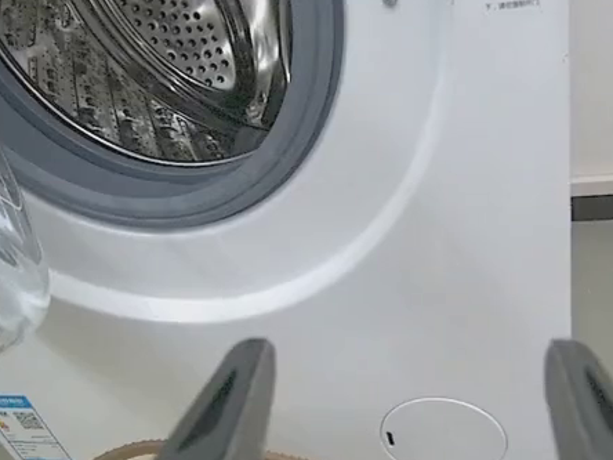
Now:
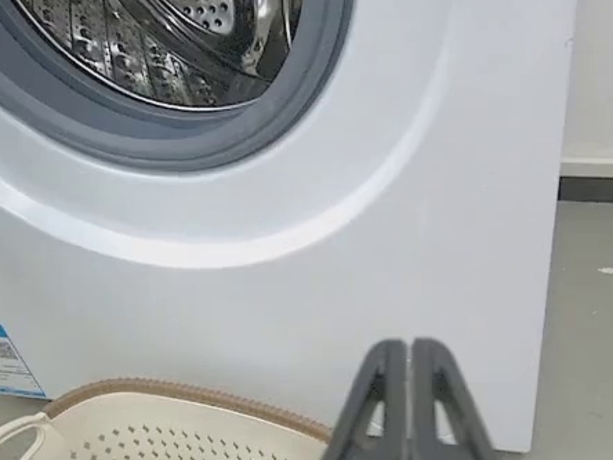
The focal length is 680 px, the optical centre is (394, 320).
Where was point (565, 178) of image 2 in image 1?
[577, 198]
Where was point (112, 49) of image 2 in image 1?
[118, 114]
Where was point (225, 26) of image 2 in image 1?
[227, 82]
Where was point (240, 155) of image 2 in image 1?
[248, 203]
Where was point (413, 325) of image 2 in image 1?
[436, 361]
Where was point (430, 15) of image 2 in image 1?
[422, 47]
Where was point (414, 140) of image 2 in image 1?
[419, 173]
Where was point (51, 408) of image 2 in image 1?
out of view
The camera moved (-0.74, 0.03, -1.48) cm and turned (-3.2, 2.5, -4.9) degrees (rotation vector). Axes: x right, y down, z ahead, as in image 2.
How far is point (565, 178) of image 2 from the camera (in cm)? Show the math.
Match in image 1: (577, 198)
Lens distortion: small
Corrected for the turn = (577, 198) rotated by (3.2, -2.5, 4.9) degrees = (559, 175)
Parallax in x = 559 − 565 = -6 px, too small to triangulate
Depth ≈ 100.0 cm
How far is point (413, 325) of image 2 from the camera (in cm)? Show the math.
Match in image 1: (436, 361)
Lens distortion: small
Corrected for the turn = (436, 361) rotated by (3.2, -2.5, 4.9) degrees = (404, 325)
Parallax in x = 404 − 413 = -9 px, too small to triangulate
Depth ≈ 55.4 cm
